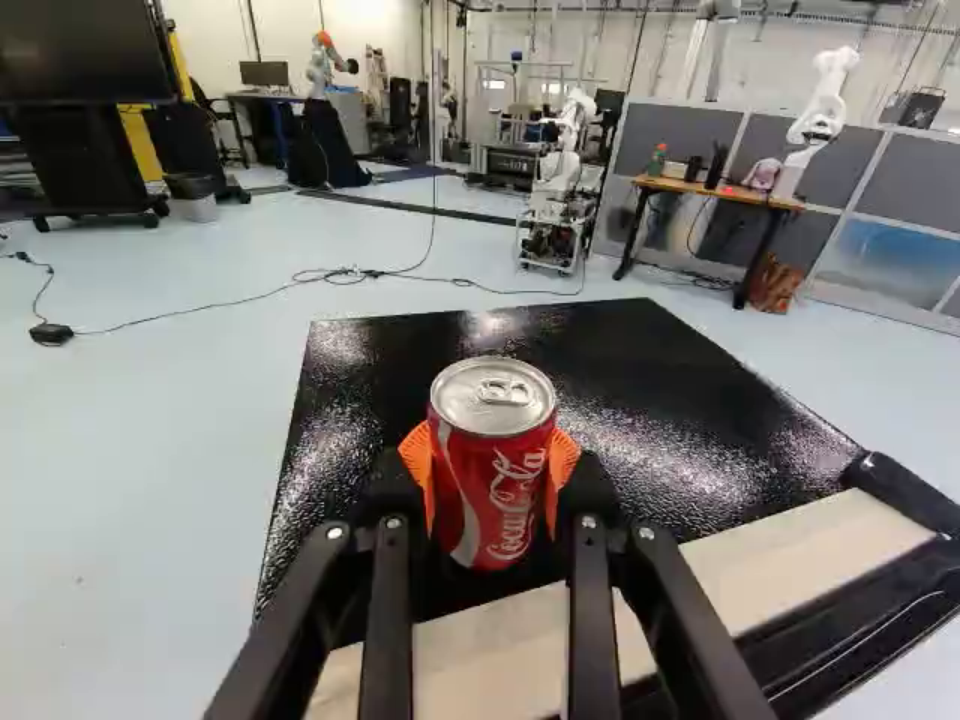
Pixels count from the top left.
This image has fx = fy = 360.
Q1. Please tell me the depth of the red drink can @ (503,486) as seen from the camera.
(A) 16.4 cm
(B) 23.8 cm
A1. A

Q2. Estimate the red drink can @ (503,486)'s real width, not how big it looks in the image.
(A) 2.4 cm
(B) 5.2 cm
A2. B

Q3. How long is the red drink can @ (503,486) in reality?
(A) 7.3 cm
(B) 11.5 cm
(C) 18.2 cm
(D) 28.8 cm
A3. B

